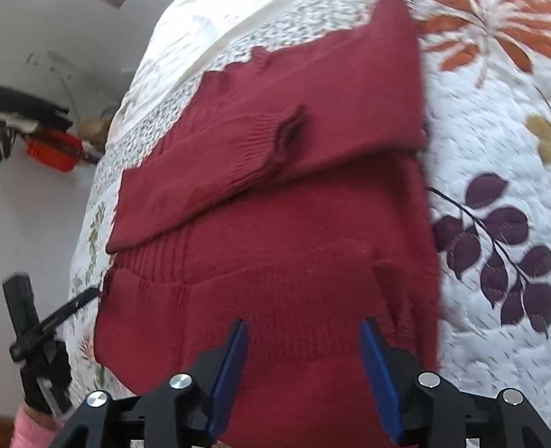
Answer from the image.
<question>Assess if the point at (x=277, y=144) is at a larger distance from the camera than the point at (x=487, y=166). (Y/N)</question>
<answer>Y</answer>
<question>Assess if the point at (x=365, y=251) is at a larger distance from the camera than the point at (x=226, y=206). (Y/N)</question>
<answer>N</answer>
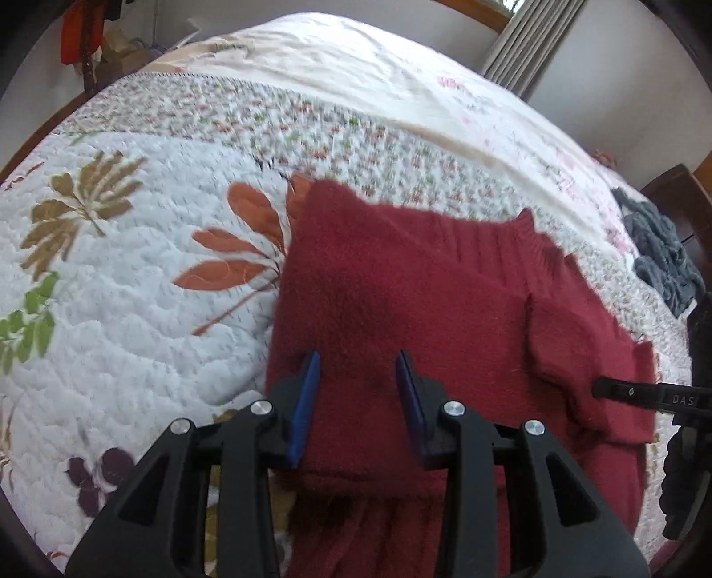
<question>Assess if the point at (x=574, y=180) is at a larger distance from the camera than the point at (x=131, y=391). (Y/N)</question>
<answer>Y</answer>
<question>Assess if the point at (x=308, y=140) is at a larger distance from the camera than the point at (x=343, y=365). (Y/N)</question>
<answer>Y</answer>
